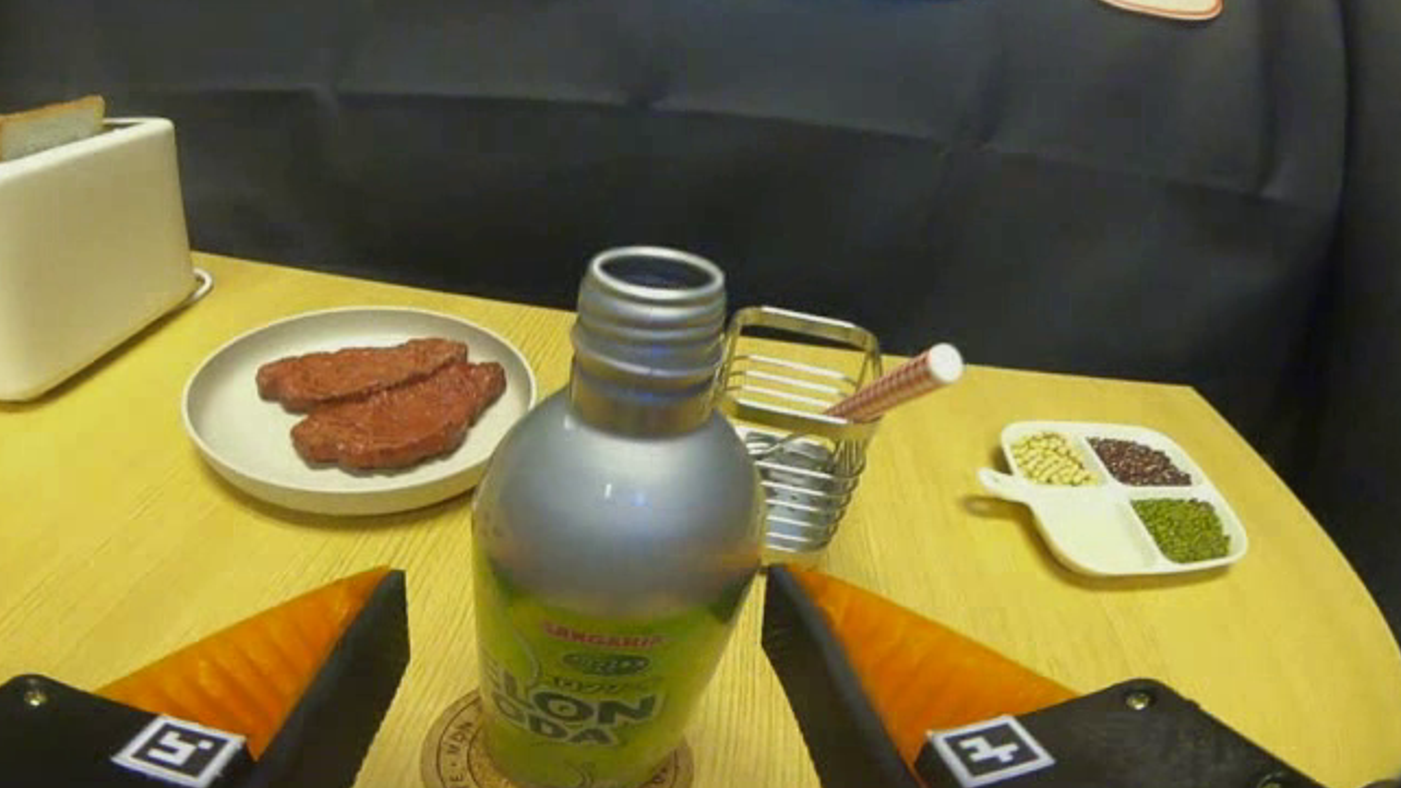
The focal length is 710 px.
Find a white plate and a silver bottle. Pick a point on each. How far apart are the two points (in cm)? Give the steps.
White plate: pixel (238, 431), depth ≈ 35.6 cm
Silver bottle: pixel (616, 496), depth ≈ 11.4 cm
Gap in the image plane ≈ 20.9 cm
Depth gap = 35.6 - 11.4 = 24.2 cm
Total distance = √(gap in the image plane² + depth gap²) = √(20.9² + 24.2²) = 32.0 cm
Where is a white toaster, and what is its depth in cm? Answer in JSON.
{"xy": [44, 256], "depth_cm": 36.9}
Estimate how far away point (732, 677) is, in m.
0.230
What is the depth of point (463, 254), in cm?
69.5
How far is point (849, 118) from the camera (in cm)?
57.1
